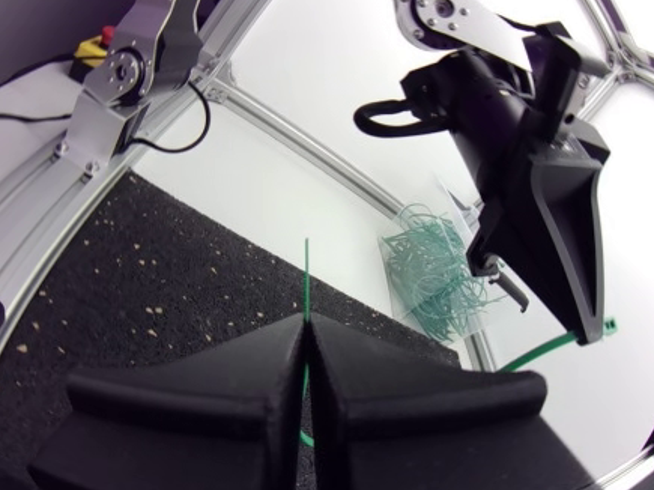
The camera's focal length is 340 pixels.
Input: How distant is the spot at pixel (545, 187) from the spot at pixel (223, 335)? Use m.
Output: 0.266 m.
Input: When you look at this photo, can you tell me which of the two, the spot at pixel (281, 47) or the spot at pixel (504, 220), is positioned farther away from the camera that took it?
Output: The spot at pixel (281, 47).
Input: Compute the depth of the spot at pixel (322, 167) in camera coordinates. Use m.
Output: 0.720 m.
Input: What's the camera depth reading for the spot at pixel (408, 305)? Use m.
Output: 0.509 m.
Input: The spot at pixel (545, 187) closer than the spot at pixel (278, 172)?
Output: Yes.
